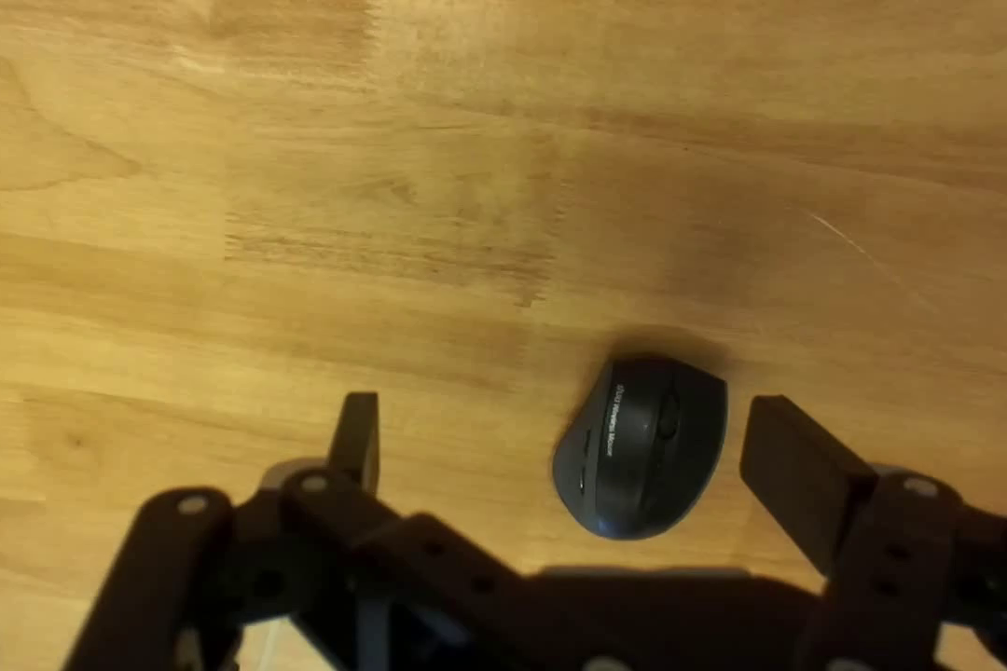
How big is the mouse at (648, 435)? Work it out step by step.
Real size ≈ 9.2 cm
Edge pixels: (590, 532), (691, 366)
Size in the image = √((691 - 590)² + (532 - 366)²) = 194 px
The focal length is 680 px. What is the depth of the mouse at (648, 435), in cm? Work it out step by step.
Depth = focal length · real size / size in the image = 680 · 9.2 / 194 = 32.2 cm
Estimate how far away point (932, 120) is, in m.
0.249
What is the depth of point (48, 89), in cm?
25.8
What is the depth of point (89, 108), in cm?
26.0
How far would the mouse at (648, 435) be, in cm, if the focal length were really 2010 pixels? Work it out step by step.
Depth = focal length · real size / size in the image = 2010 · 9.2 / 194 = 95.3 cm
